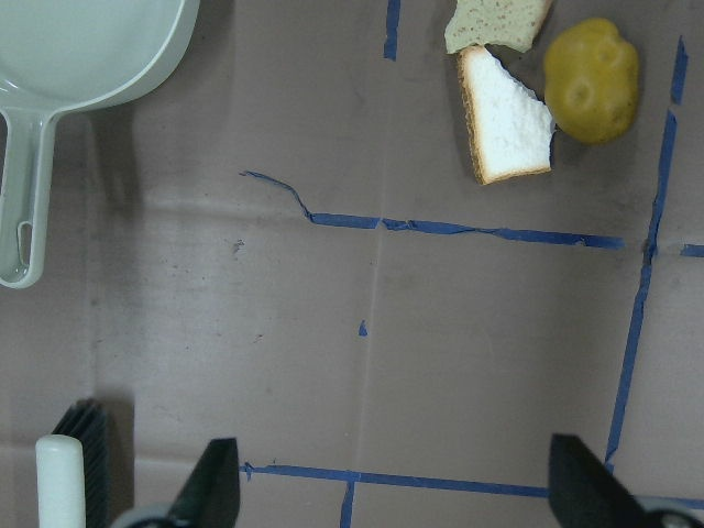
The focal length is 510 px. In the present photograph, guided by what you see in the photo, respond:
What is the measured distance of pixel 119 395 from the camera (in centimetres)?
47.3

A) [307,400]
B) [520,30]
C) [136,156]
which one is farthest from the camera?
[307,400]

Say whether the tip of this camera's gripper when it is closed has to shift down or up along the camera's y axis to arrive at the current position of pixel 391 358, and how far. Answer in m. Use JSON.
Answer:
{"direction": "down", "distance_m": 0.027}

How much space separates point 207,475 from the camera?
0.404 ft

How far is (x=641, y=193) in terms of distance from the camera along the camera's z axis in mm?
432

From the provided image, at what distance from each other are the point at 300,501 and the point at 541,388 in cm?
24.9

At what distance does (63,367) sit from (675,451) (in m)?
0.571

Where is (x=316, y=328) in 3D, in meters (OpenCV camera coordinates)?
(-0.034, 0.058, 0.458)

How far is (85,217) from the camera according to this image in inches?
17.57

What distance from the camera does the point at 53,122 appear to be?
37.0 centimetres

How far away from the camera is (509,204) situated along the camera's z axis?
436 mm

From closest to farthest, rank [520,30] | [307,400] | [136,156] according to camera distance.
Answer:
[520,30] < [136,156] < [307,400]

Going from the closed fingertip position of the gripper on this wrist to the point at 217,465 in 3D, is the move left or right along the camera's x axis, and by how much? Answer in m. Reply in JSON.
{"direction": "left", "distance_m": 0.046}

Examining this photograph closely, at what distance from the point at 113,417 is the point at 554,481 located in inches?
17.52

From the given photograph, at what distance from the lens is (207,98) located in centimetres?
42.7

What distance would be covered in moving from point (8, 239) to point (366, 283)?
27.4 cm

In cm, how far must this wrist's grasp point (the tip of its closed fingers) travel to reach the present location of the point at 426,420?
32.7

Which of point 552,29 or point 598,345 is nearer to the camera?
point 552,29

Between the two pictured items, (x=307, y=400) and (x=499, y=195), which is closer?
(x=499, y=195)

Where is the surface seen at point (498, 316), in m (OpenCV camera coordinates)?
(0.128, 0.046, 0.453)

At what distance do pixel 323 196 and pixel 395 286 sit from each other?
10.0cm

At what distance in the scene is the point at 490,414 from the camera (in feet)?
1.536

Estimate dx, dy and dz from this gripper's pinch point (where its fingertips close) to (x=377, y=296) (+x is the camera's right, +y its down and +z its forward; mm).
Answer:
(9, -29, 292)

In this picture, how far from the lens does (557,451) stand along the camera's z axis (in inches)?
5.53

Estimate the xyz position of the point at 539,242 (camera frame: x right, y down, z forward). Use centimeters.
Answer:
(16.0, -1.9, 44.1)

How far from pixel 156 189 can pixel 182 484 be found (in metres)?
0.278

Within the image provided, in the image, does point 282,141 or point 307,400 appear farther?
point 307,400
